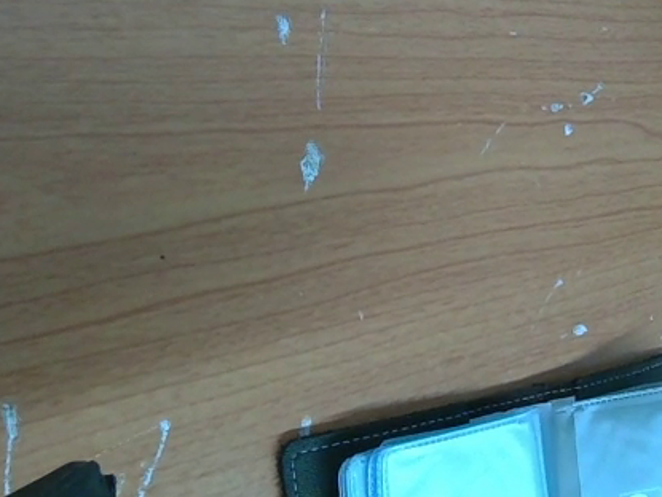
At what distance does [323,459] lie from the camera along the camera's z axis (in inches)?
6.33

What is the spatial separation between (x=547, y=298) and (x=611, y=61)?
99mm

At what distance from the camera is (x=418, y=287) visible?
0.183 m

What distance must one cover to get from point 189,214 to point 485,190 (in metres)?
0.094

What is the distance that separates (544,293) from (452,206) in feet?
0.149

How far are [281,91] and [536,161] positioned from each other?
0.091m

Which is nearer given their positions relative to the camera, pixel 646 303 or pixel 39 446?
pixel 39 446

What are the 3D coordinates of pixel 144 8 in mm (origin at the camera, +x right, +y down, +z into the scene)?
(-46, -60, 162)

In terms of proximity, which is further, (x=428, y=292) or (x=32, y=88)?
(x=428, y=292)

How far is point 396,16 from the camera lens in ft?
0.632

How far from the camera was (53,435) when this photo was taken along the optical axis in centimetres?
14.1

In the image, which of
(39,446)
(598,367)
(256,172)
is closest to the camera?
(39,446)

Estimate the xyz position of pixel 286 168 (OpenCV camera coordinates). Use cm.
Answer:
(-1.2, -2.2, 17.2)

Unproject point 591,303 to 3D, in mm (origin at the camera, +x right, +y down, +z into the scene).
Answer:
(91, 19, 211)

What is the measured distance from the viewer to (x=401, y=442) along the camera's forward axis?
0.159m

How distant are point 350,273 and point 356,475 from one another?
5.4cm

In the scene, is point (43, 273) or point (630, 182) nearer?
point (43, 273)

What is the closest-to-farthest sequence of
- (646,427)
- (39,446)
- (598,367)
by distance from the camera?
1. (39,446)
2. (646,427)
3. (598,367)

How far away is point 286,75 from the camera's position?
0.175m

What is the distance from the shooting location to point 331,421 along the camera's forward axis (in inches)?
6.57

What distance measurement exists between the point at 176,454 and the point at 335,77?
0.110 m

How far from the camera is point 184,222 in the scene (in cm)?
15.9

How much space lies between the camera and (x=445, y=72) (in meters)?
0.198
